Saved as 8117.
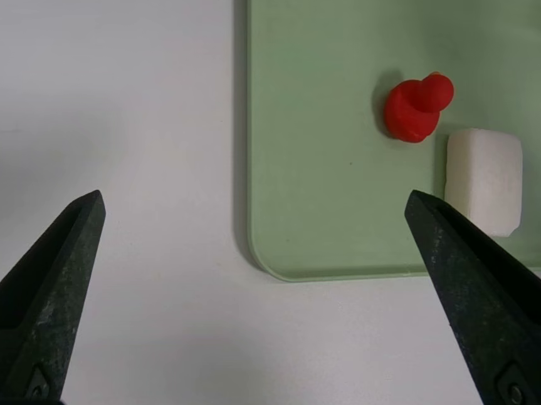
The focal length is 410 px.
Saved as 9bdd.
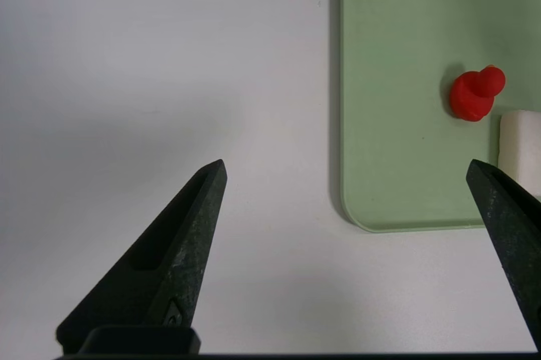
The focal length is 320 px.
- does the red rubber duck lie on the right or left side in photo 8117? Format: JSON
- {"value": "right"}
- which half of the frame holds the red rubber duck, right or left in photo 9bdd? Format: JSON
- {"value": "right"}
